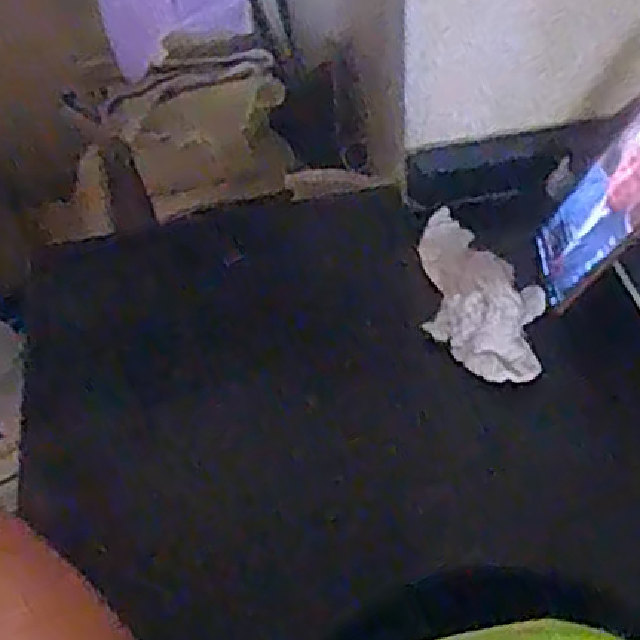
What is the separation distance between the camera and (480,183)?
0.678 meters

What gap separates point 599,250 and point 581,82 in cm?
14.7

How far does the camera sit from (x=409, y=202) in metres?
0.682

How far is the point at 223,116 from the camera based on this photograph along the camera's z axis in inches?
35.50

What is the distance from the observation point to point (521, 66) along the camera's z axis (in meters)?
0.622

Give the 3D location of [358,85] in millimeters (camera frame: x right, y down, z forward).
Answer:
(41, -247, 917)

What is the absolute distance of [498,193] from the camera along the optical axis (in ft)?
2.249

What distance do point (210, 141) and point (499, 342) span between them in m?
0.464

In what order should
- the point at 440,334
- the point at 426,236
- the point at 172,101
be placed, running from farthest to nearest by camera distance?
the point at 172,101, the point at 426,236, the point at 440,334

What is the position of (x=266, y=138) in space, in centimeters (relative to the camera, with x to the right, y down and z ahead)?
(-5.7, -19.5, 93.8)

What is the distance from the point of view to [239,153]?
93.4 centimetres

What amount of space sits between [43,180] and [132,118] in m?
0.121

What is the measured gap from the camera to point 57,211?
936 mm

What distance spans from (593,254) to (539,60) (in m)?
0.156

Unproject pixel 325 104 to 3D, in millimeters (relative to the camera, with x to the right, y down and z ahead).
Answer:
(7, -229, 928)

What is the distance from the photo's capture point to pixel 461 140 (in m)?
0.649

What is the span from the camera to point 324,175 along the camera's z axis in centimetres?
78.5

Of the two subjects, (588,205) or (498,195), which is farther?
(498,195)

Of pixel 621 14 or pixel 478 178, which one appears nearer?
pixel 621 14

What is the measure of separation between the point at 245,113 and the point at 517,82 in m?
0.360

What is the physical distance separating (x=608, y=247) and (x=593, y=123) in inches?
5.64

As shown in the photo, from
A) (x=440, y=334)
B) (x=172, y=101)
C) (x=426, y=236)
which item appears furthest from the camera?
(x=172, y=101)
